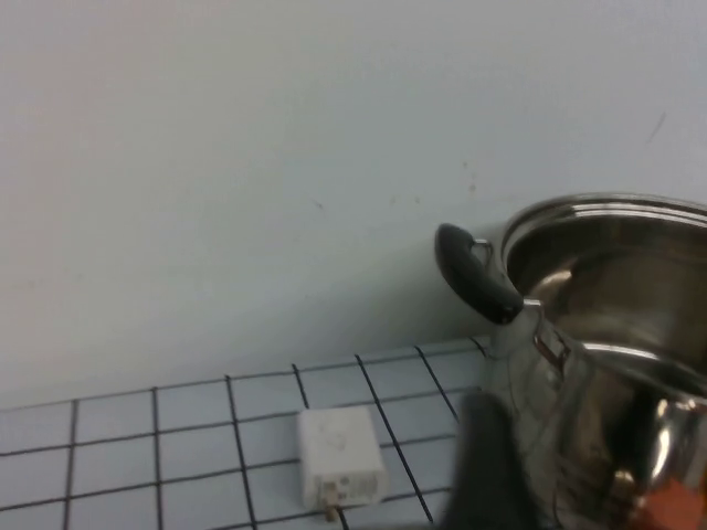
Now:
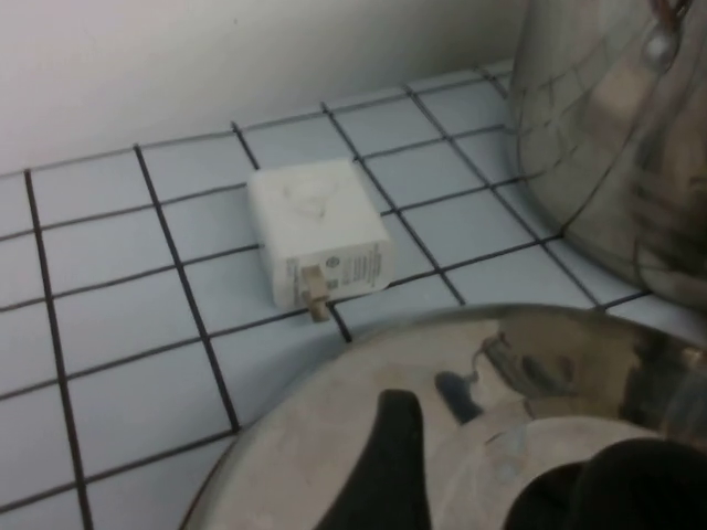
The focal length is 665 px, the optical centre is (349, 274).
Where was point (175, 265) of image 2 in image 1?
[241, 469]
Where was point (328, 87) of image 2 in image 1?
[363, 344]
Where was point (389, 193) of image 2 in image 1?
[393, 431]
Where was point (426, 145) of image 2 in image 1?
[426, 395]
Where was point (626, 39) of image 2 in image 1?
[532, 364]
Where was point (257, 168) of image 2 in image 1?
[306, 403]
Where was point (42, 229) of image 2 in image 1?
[159, 432]
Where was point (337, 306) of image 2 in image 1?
[344, 511]
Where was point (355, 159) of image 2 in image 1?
[374, 402]
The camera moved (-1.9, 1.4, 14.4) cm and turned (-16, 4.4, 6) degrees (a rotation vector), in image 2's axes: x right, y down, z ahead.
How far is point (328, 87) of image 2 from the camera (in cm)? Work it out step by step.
Same point in image 1: (363, 344)
Lens distortion: small
Corrected for the turn = (363, 344) rotated by (16, -4.4, -6) degrees = (309, 158)
Parallax in y = 158 - 87 = 71 px
Pixels from centre = 158 - 274 = -116 px
Depth = (focal length * move down - pixels from centre * move ahead) / parallax = (665 * 1.4 - (-116) * 14.4) / 71 = (931 - (-1670.4)) / 71 = 2601.4 / 71 = 36.6 cm
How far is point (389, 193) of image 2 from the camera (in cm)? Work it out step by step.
Same point in image 1: (393, 431)
Lens distortion: small
Corrected for the turn = (393, 431) rotated by (16, -4.4, -6) degrees = (347, 240)
Parallax in y = 240 - 193 = 47 px
Pixels from centre = 240 - 274 = -34 px
Depth = (focal length * move down - pixels from centre * move ahead) / parallax = (665 * 1.4 - (-34) * 14.4) / 47 = (931 - (-489.6)) / 47 = 1420.6 / 47 = 30.2 cm
